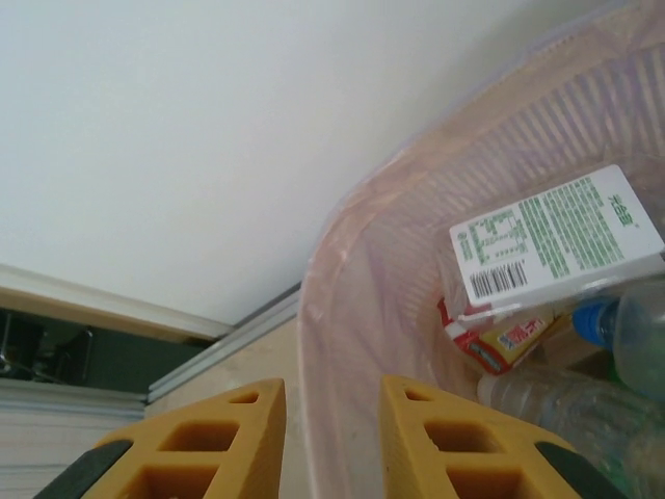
From where the picture was taken, the spot at (289, 342) is about 67.8 centimeters away.
The range from the camera to the spot at (507, 479) is 5.9 centimeters.
The spot at (159, 181) appears at a camera distance of 54.4 centimeters.
